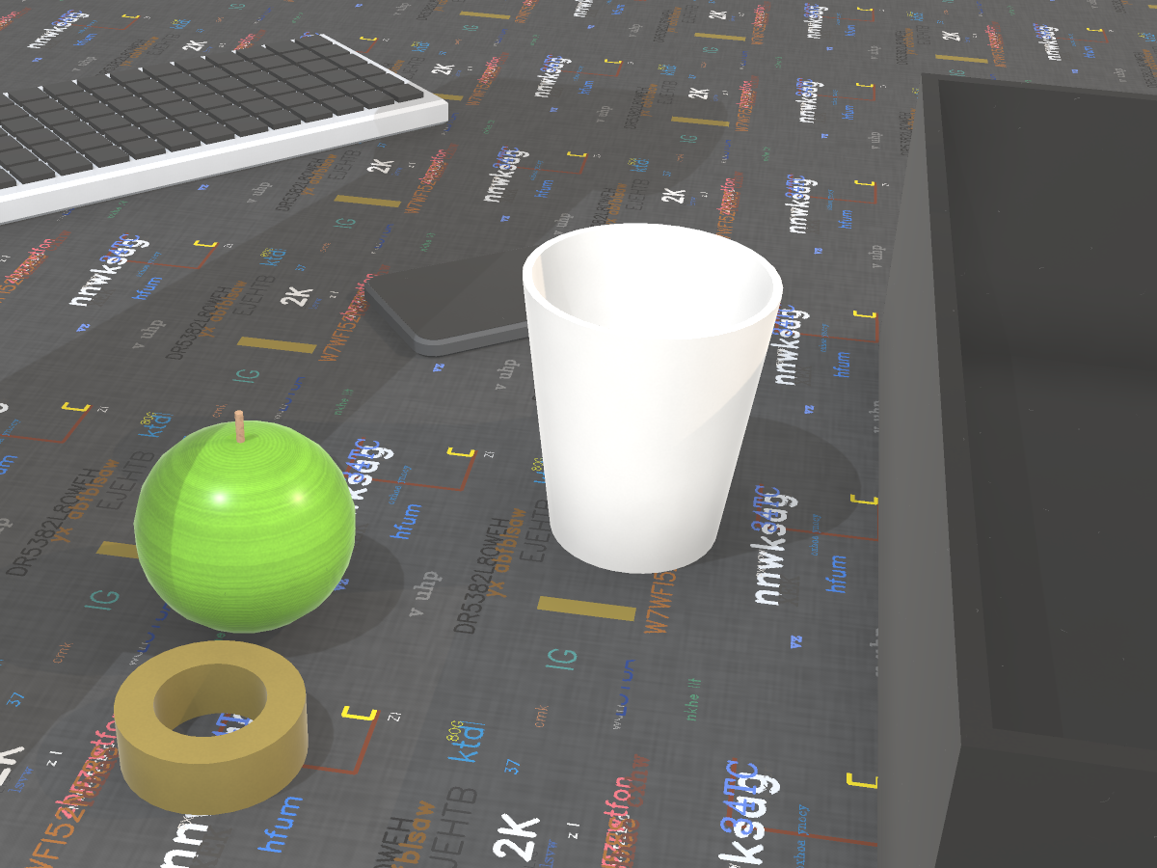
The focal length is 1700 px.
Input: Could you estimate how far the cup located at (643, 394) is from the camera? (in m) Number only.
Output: 0.531
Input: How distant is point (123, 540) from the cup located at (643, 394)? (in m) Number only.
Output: 0.190
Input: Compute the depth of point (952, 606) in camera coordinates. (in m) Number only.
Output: 0.372
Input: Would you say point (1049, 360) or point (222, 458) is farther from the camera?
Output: point (1049, 360)
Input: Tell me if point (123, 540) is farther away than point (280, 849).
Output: Yep.
